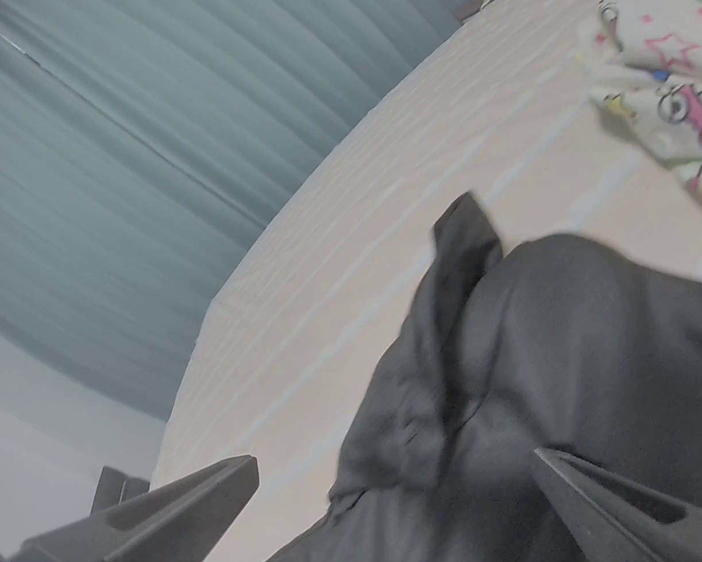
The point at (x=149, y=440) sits 170.0 centimetres from the camera.
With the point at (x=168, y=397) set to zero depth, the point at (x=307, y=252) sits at -131.7 centimetres.
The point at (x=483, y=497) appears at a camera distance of 8.2 centimetres.
